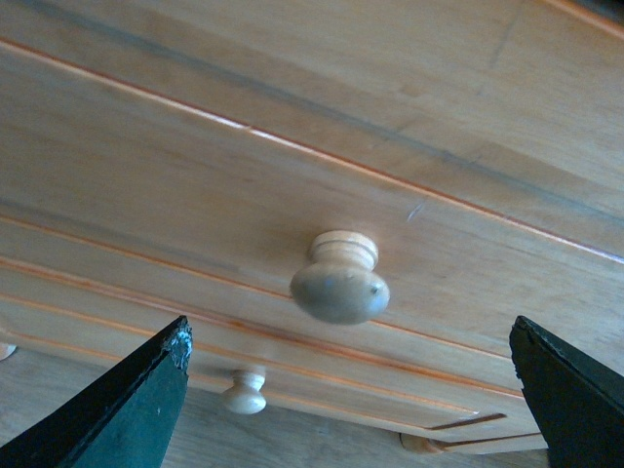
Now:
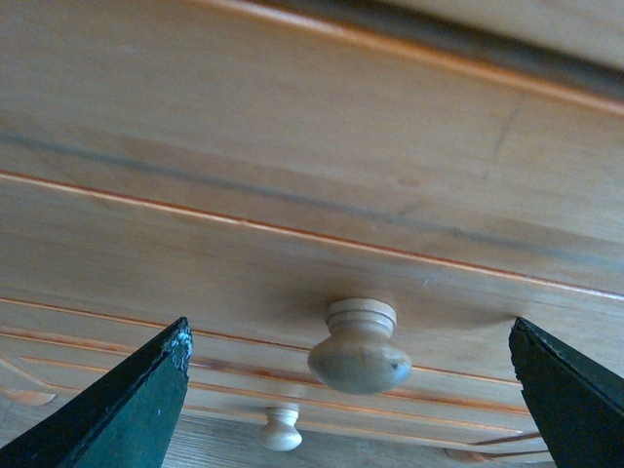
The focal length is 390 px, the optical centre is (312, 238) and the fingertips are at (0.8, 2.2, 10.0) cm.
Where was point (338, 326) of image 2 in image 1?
[322, 255]
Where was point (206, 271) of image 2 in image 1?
[201, 187]
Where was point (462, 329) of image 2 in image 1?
[437, 276]
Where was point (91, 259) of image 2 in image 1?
[86, 165]
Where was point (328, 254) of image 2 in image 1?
[323, 174]
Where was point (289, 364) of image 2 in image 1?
[264, 314]
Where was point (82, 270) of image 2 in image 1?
[74, 178]
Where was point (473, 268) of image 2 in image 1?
[456, 202]
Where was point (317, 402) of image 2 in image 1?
[285, 366]
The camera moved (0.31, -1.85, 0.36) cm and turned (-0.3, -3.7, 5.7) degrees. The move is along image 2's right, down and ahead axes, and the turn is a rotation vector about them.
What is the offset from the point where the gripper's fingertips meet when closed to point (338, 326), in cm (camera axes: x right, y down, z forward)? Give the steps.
In image 1: (322, 255)
Lens distortion: small
Corrected for the turn = (322, 255) rotated by (0.3, 3.7, -5.7) degrees = (349, 251)
Disparity in y = 251 - 326 = -75 px
Pixels from centre = 251 - 238 = 13 px
Depth = (focal length * move down - pixels from centre * move ahead) / disparity = (390 * (-1.85) - 13 * 0.36) / (-75) = (-721.5 - 4.68) / (-75) = -726.18 / (-75) = 9.7 cm
Right of the camera = (x - centre x) * depth / focal length = (338 - 312) * 9.7 / 390 = 0.6 cm
Down from the camera = (y - centre y) * depth / focal length = (326 - 238) * 9.7 / 390 = 2.2 cm
Offset = (right, down, depth) - fingertips = (0.6, 2.2, 9.7) - (0.8, 2.2, 10.0) = (-0.2, 0.0, -0.3) cm
Between the fingers? yes
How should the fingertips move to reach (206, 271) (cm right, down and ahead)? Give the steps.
In image 1: (201, 187)
Lens distortion: small
Corrected for the turn = (201, 187) rotated by (0.3, 3.7, -5.7) degrees = (223, 196)
Disparity in y = 196 - 271 = -75 px
Pixels from centre = 196 - 238 = -42 px
Depth = (focal length * move down - pixels from centre * move ahead) / disparity = (390 * (-1.85) - (-42) * 0.36) / (-75) = (-721.5 - (-15.12)) / (-75) = -706.38 / (-75) = 9.4 cm
Right of the camera = (x - centre x) * depth / focal length = (206 - 312) * 9.4 / 390 = -2.6 cm
Down from the camera = (y - centre y) * depth / focal length = (271 - 238) * 9.4 / 390 = 0.8 cm
Offset = (right, down, depth) - fingertips = (-2.6, 0.8, 9.4) - (0.8, 2.2, 10.0) = (-3.4, -1.4, -0.6) cm
Between the fingers? maybe
